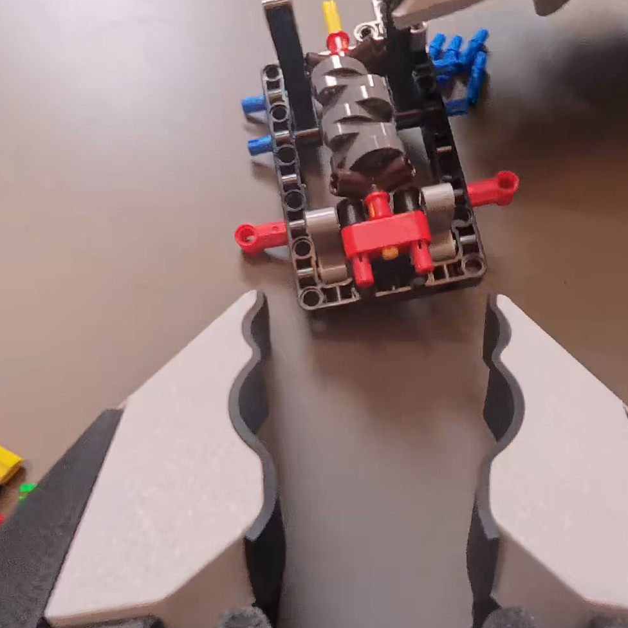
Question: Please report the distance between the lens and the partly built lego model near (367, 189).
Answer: 13.8 cm.

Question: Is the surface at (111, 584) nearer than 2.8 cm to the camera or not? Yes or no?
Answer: No.

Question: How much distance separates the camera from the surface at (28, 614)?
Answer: 6.3 cm.

